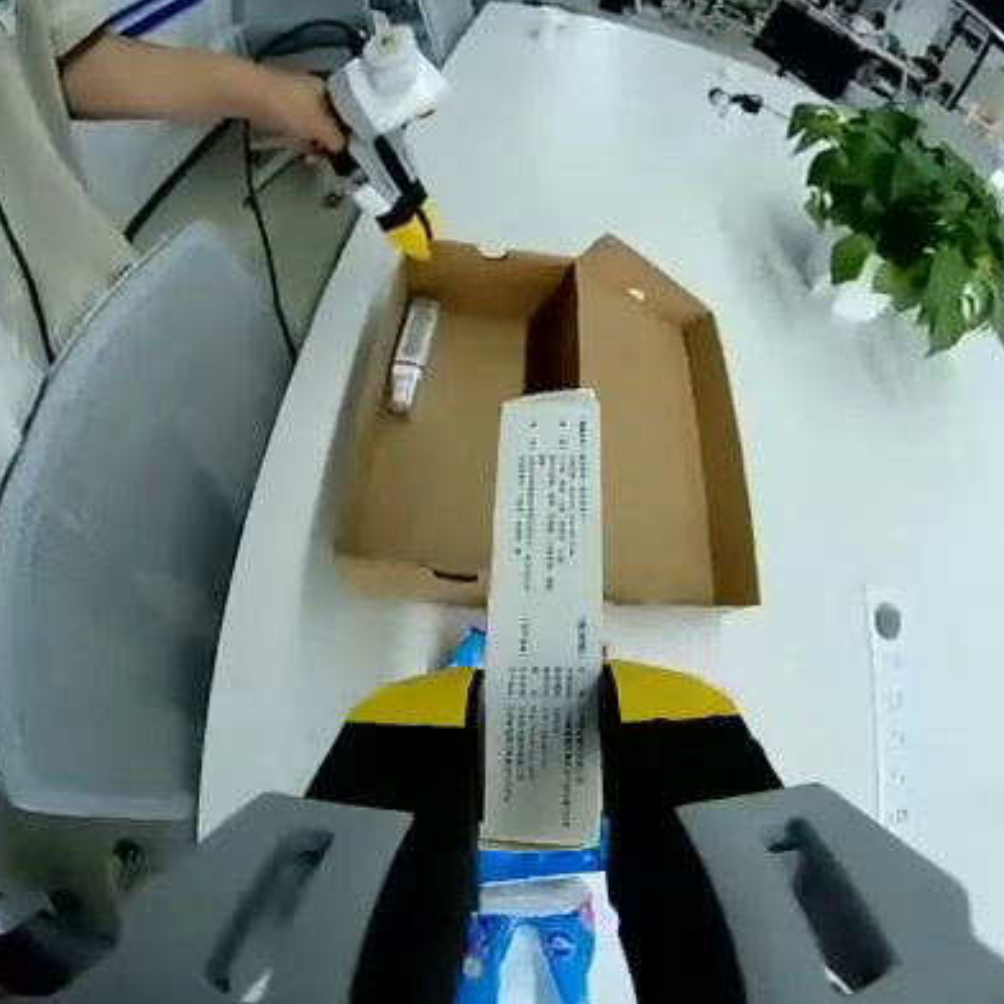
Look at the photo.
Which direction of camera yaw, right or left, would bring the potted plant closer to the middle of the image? Right
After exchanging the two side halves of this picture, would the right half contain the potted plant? No
